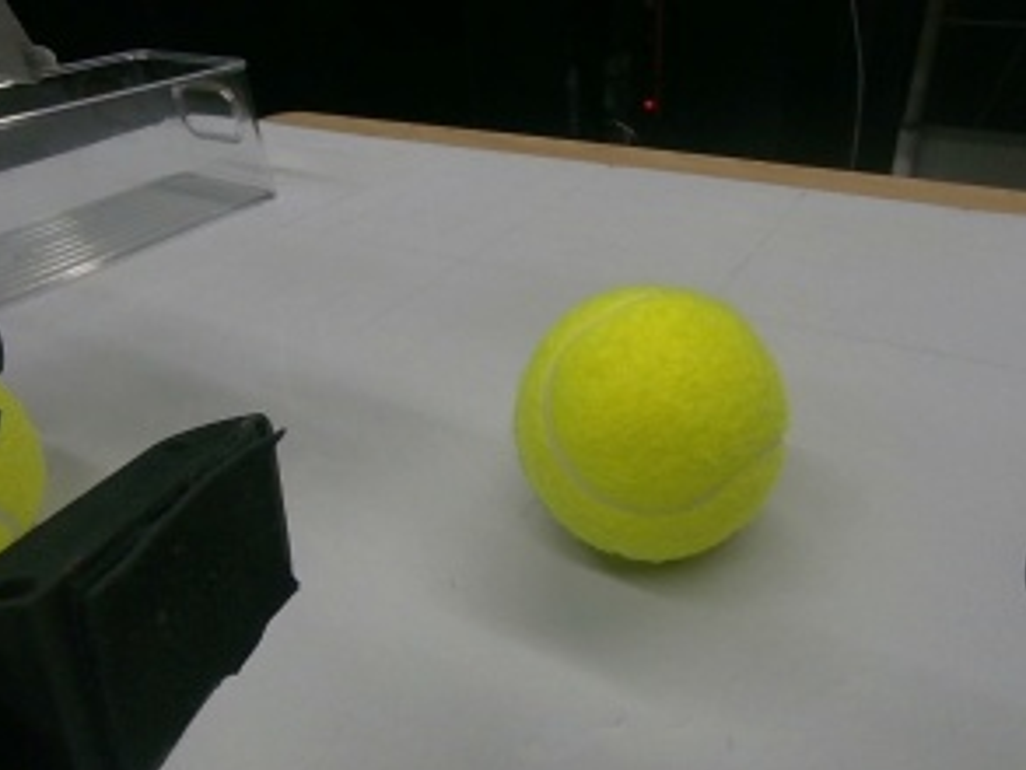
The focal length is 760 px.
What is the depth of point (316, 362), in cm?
28.4
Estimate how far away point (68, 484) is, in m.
0.23
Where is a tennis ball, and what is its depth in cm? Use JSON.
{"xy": [649, 425], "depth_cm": 15.6}
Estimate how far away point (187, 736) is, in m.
0.16
